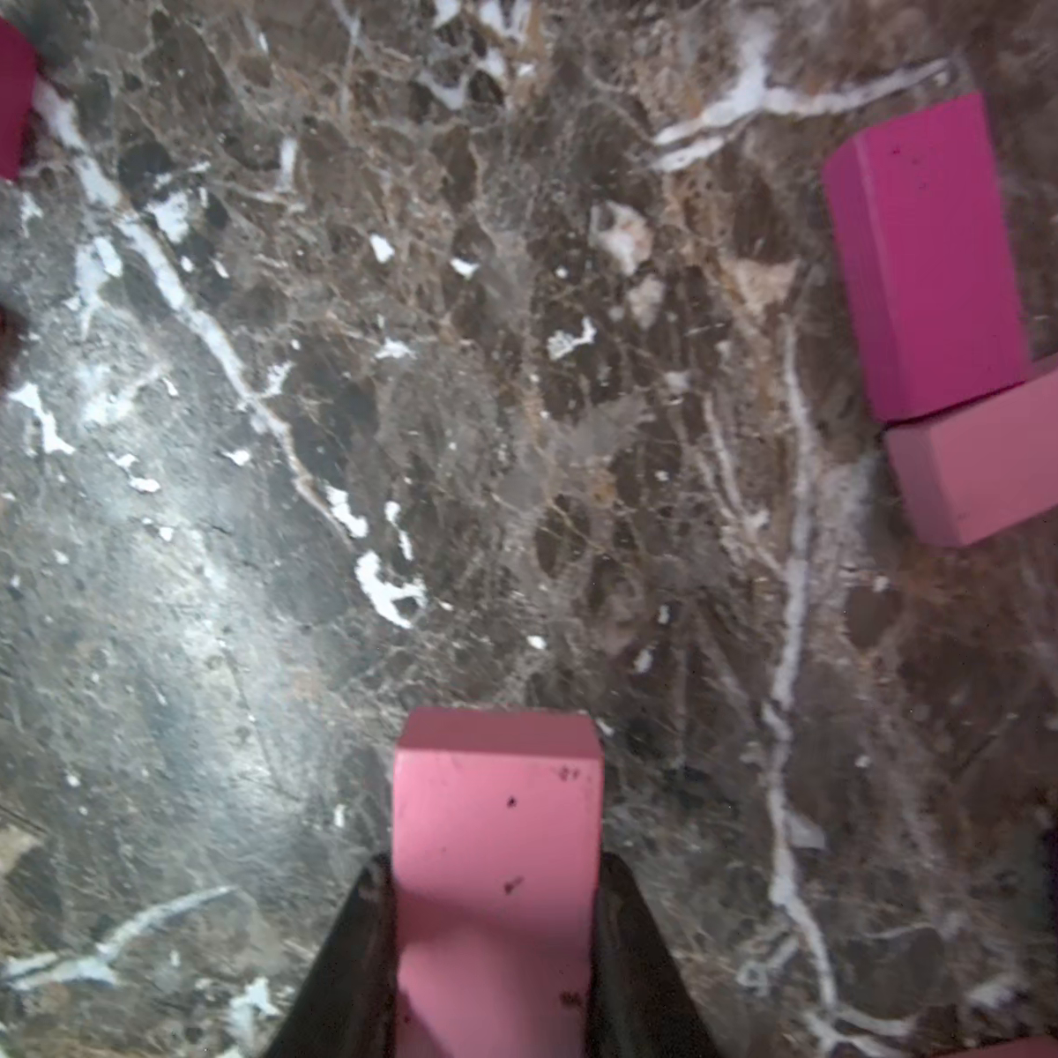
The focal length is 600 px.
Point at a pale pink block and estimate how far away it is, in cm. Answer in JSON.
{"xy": [495, 777], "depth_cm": 8.1}
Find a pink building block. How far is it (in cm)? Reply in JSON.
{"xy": [912, 178], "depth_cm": 13.1}
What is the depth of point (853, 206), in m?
0.136
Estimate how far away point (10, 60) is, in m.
0.133
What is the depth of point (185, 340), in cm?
14.8
